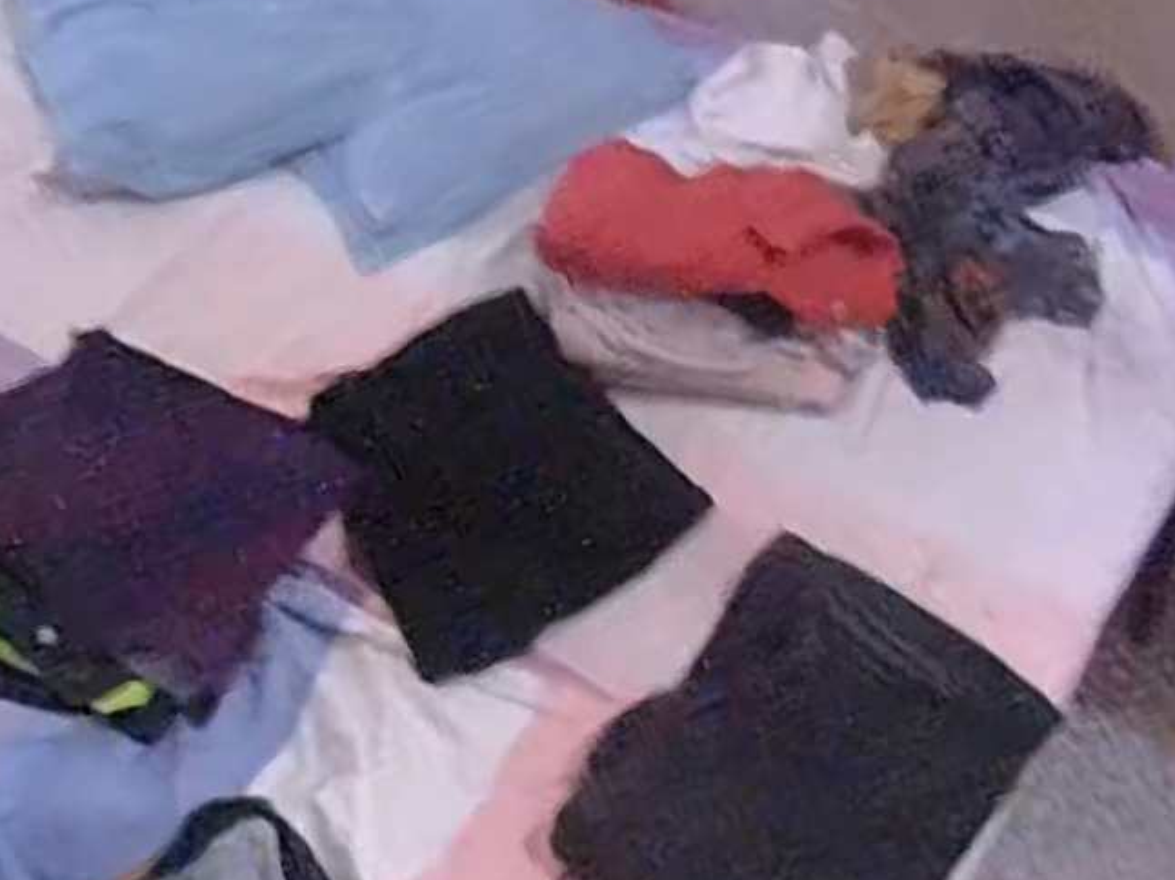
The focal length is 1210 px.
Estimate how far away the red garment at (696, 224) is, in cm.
113.6
